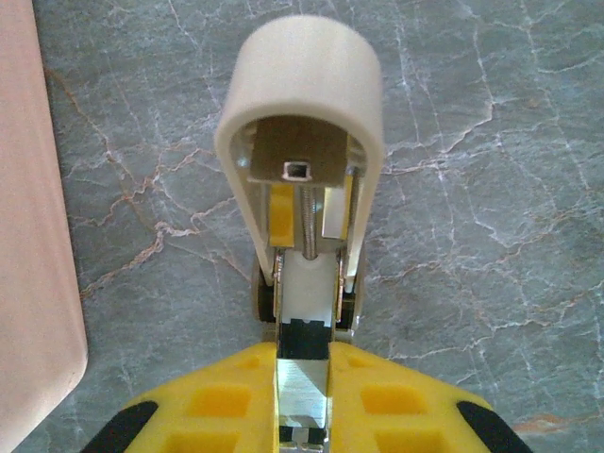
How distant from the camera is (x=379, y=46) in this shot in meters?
0.107

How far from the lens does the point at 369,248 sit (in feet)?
0.365

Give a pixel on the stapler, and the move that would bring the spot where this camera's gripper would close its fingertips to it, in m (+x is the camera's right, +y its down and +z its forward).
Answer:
[302, 217], offset (-0.001, -0.036, -0.016)

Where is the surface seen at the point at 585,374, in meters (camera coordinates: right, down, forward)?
(0.083, 0.045, 0.108)

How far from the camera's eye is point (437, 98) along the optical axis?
0.349ft

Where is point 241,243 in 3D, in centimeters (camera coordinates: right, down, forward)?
(-2.0, 0.6, 11.5)

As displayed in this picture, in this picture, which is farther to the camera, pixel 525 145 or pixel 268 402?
pixel 525 145

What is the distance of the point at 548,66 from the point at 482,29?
0.070 feet

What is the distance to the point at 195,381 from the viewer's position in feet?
0.233

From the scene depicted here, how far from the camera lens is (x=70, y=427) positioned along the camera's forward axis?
12.6 centimetres

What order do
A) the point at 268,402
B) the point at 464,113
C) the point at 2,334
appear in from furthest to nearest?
the point at 464,113, the point at 2,334, the point at 268,402

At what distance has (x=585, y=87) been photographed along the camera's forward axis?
0.336ft

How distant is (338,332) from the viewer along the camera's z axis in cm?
9.5

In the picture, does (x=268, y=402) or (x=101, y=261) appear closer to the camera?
(x=268, y=402)

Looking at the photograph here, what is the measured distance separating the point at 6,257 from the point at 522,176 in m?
0.138

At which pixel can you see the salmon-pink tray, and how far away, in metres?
[28,237], 0.098 metres

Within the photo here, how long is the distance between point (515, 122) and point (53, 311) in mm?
143

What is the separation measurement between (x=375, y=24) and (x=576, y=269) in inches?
3.63

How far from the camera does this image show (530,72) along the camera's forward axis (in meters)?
0.103
